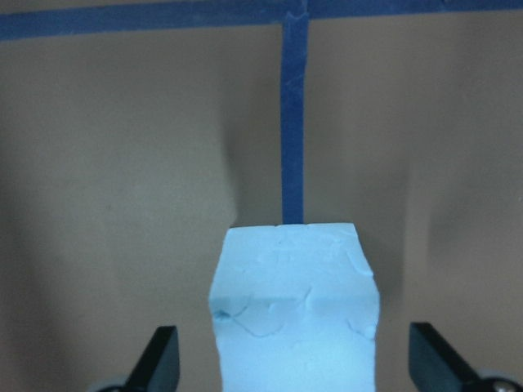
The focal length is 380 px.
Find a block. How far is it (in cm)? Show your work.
Pixel: (293, 302)
Opposite edges: (209, 307), (379, 307)
Apparent span = 379 − 209 = 170 px
Real span ≈ 5.7 cm
Distance from the camera = focal length × real span / apparent span = 380 × 5.7 / 170 = 12.7 cm
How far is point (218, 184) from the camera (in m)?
0.179
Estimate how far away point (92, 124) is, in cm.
17.2
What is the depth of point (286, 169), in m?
0.174
